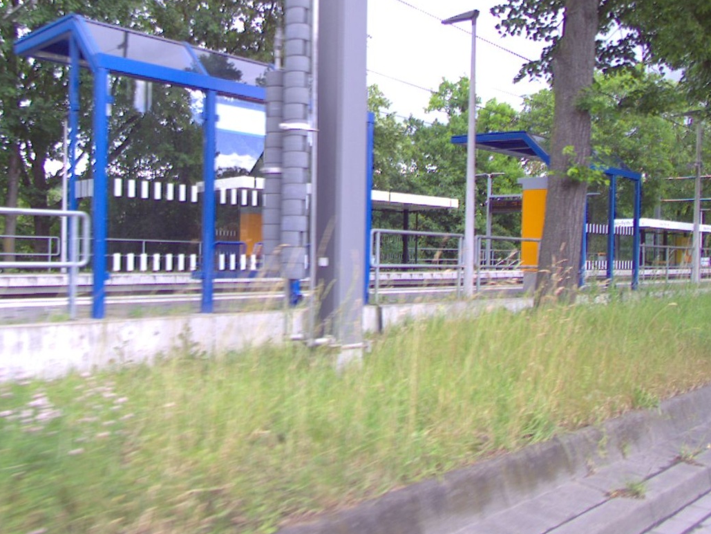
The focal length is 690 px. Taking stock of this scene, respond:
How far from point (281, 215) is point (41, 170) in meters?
22.2

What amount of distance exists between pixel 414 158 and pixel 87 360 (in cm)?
4027

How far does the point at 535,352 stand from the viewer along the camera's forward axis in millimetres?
5470

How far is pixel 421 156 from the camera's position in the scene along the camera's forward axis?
154ft

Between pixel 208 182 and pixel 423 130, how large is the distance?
39.5 m

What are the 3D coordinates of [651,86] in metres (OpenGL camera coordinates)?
(3.99, 2.38, -10.05)

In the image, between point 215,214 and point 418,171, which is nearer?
point 215,214

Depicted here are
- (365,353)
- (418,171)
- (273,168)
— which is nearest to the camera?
(273,168)

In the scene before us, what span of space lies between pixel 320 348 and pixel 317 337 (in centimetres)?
41

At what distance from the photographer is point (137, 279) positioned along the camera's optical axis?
621 inches

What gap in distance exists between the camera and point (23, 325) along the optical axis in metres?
5.08

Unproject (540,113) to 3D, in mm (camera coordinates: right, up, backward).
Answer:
(12362, 10113, -49029)

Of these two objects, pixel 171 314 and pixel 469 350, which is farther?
pixel 469 350

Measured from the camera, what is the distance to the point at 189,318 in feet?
20.6

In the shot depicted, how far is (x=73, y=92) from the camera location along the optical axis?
19.9 ft

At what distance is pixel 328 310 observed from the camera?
19.6 ft

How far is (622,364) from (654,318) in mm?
2980

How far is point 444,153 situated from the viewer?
42.8 metres

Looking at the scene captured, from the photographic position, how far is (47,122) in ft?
54.2

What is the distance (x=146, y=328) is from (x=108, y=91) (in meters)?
2.05

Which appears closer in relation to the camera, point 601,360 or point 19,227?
point 601,360

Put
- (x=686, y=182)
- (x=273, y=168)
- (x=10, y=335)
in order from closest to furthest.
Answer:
(x=10, y=335) < (x=273, y=168) < (x=686, y=182)

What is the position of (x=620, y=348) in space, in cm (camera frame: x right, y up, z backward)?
(217, -65, -614)
